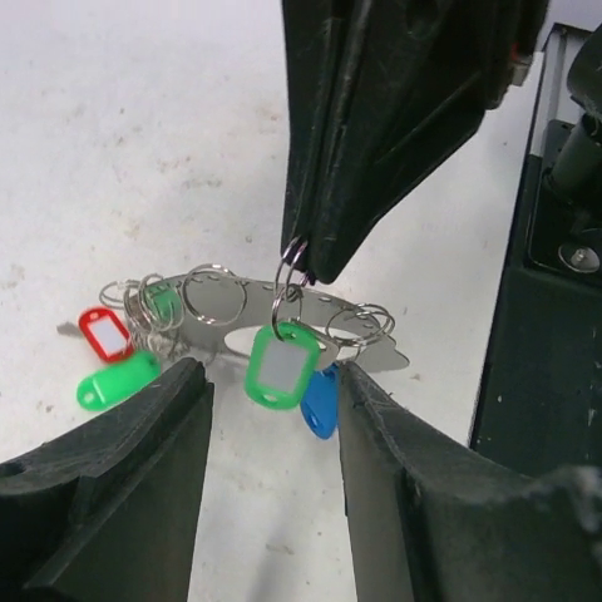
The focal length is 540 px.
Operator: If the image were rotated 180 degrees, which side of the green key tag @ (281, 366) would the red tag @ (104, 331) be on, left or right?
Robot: right
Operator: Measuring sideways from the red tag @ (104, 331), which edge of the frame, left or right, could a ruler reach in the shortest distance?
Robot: left
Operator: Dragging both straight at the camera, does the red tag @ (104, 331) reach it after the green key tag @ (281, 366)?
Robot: yes
